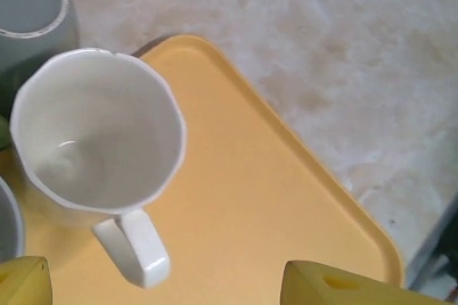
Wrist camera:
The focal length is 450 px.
### Relative to the gripper in the camera image, which side does the white ceramic mug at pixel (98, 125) leave unoccupied, right or left? Return JSON.
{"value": "right"}

### Would packing the white ceramic mug away shrink the tally of items left of the gripper in the camera's view? Return JSON.
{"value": "yes"}

